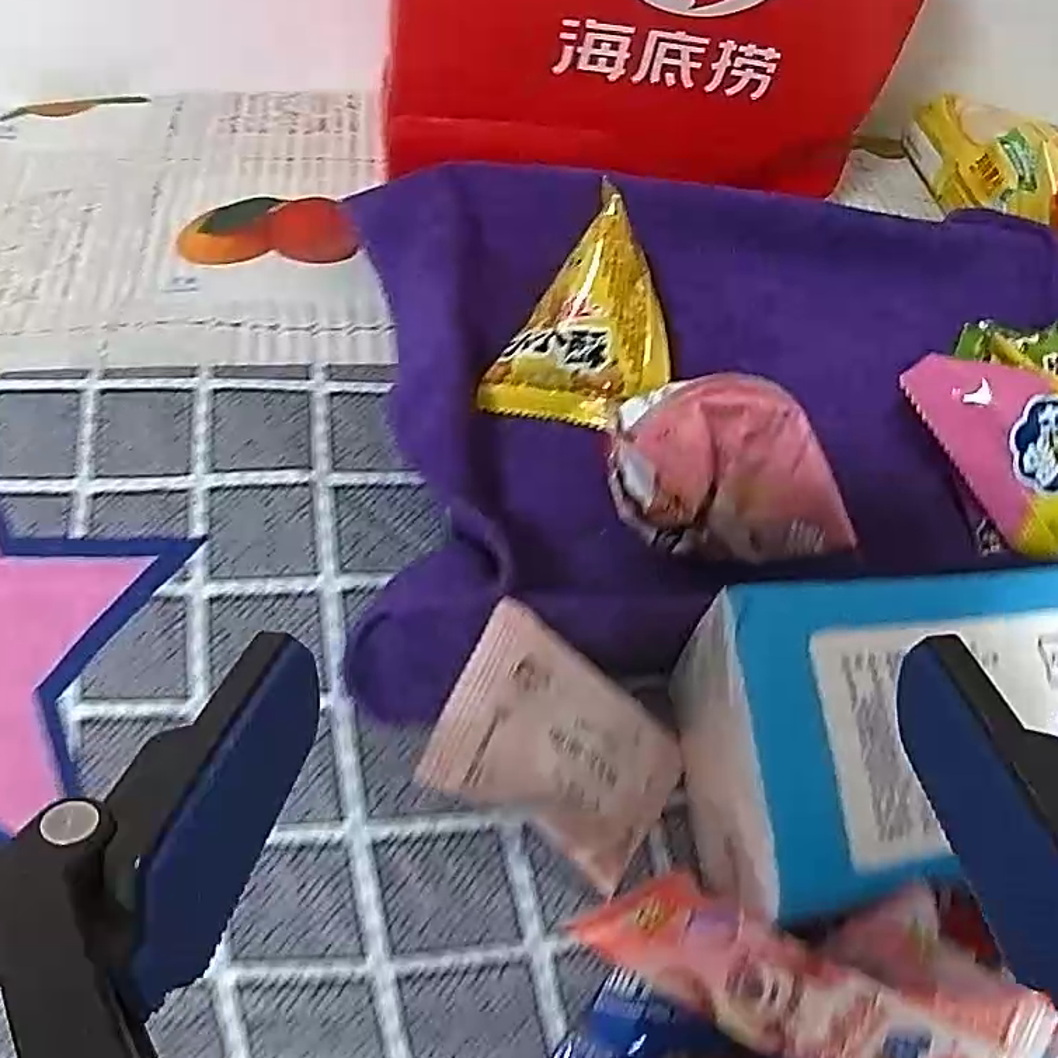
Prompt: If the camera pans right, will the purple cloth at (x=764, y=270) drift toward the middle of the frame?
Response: yes

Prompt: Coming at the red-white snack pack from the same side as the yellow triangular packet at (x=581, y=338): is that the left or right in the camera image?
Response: left

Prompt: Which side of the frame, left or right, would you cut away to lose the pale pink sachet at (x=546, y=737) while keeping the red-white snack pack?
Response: left

